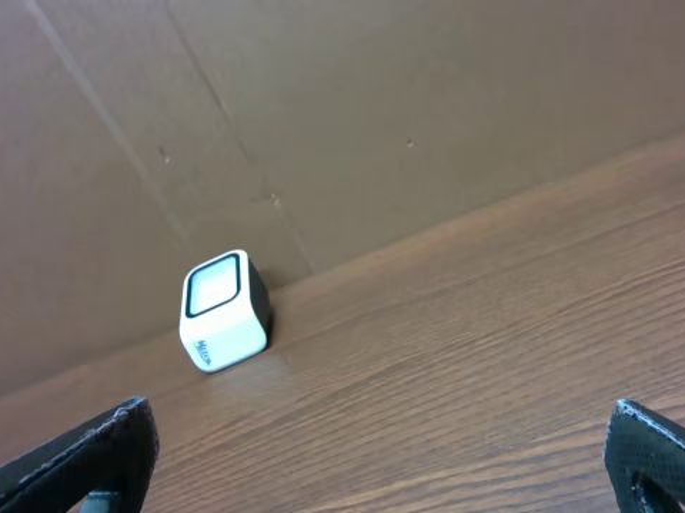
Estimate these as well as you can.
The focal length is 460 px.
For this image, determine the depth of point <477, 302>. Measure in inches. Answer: 17.2 in
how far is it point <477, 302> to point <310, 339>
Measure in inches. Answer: 7.4 in
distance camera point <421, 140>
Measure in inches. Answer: 22.9 in
